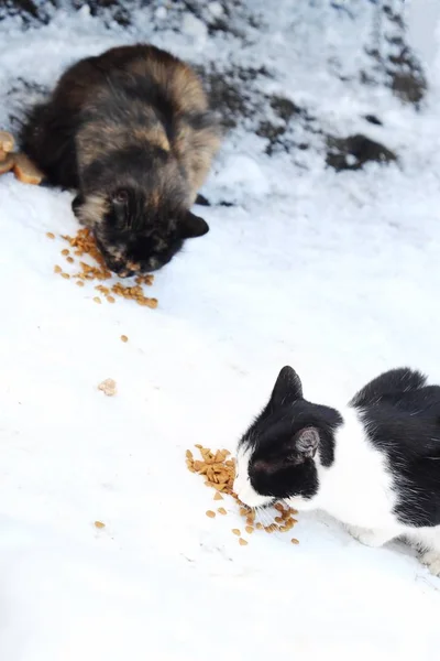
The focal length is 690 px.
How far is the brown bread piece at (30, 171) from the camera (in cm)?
490.6
